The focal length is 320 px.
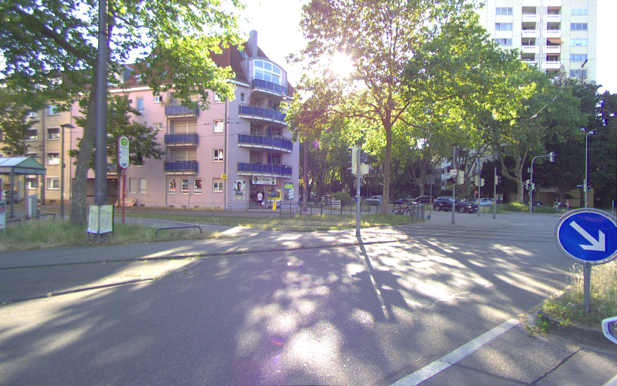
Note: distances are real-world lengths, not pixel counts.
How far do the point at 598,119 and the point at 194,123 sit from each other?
5710cm

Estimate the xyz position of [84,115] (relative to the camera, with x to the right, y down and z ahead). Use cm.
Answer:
(-876, -296, 1225)

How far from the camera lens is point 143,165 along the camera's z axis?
1306 inches

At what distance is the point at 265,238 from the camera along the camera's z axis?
11199mm

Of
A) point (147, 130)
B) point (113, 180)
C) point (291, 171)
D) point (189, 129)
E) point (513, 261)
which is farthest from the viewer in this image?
point (113, 180)

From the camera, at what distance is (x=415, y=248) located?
9637 millimetres

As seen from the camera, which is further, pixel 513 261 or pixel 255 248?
pixel 255 248

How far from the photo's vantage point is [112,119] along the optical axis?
3094 centimetres

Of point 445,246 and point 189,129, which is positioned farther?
point 189,129

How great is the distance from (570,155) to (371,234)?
48.3 metres

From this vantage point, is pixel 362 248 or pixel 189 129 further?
pixel 189 129

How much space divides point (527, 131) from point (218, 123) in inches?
1352

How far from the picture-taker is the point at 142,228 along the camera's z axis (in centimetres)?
1153

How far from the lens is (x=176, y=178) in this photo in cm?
3211

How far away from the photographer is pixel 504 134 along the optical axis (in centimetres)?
3808

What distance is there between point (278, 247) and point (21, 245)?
7.34 meters

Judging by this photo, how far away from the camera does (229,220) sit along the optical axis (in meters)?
17.5

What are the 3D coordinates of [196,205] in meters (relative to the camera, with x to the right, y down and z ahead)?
(-10.28, 0.90, 28.44)

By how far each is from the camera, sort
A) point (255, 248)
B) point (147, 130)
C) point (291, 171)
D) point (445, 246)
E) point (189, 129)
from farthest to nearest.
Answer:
point (291, 171) → point (189, 129) → point (147, 130) → point (445, 246) → point (255, 248)

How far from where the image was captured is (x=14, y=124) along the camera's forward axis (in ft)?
107

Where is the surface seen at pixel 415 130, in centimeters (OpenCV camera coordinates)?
(798, -472, 2415)

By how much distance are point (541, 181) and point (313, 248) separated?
59397 millimetres

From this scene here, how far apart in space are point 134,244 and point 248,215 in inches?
470
